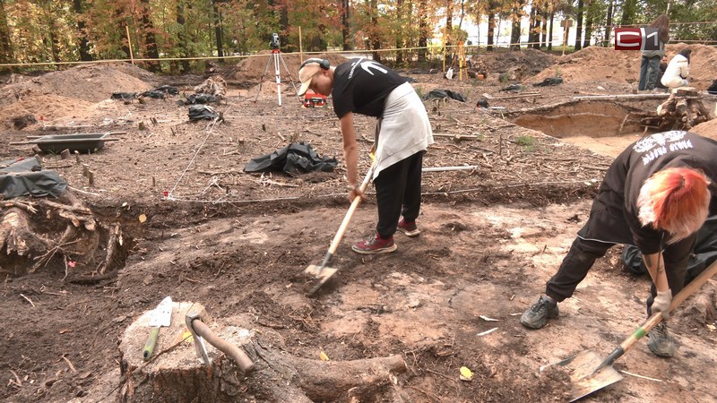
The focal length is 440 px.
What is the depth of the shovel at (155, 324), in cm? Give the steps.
Endpoints: (163, 298), (150, 357)
True span ~ 26.3 cm
Apparent span = sqrt((163 - 150)**2 + (357 - 298)**2) = 60 px
Depth = focal length * true span / apparent span = 440 * 26.3 / 60 = 192.9 cm
